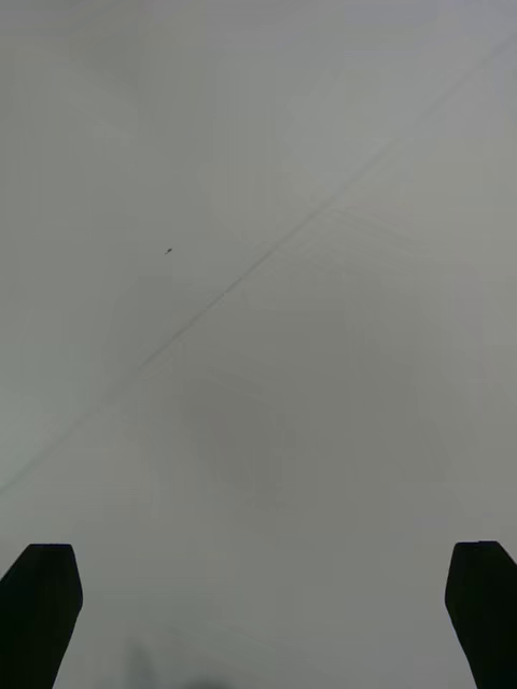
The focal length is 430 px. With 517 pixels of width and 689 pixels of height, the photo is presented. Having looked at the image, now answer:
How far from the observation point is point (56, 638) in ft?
0.27

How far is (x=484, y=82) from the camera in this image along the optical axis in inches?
12.91

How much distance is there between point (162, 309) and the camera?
340mm

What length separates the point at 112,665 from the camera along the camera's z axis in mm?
327

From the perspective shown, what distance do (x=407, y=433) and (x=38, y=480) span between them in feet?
0.97

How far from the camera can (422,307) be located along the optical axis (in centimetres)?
32.2

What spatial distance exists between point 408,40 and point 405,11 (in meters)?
0.03

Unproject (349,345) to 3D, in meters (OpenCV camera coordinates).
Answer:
(0.074, -0.001, 0.325)

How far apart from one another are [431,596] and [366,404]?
149 millimetres

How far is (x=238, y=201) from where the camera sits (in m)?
0.34

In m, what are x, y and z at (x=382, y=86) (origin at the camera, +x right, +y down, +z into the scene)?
(0.104, -0.207, 0.335)

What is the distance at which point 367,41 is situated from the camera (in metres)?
0.34

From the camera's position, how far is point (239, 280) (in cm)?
33.5

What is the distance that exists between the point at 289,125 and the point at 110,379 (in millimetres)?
251

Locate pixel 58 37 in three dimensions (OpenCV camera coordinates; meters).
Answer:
(-0.168, -0.268, 0.363)

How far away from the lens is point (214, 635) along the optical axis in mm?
321

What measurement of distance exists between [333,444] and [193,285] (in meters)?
0.17

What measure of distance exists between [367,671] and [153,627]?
6.48 inches
